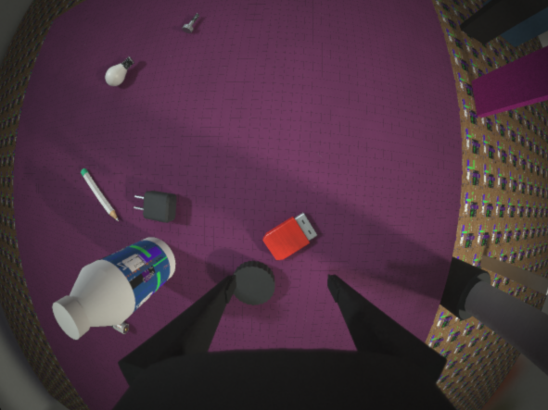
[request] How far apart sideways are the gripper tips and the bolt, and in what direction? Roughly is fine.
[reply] Close to 0.12 meters to the left.
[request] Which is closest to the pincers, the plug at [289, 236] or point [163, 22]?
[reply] The plug at [289, 236] is the nearer one.
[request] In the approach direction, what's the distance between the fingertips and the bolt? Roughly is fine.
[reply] 0.07 meters.
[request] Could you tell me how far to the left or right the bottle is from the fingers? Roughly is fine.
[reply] Roughly 0.13 meters to the left.
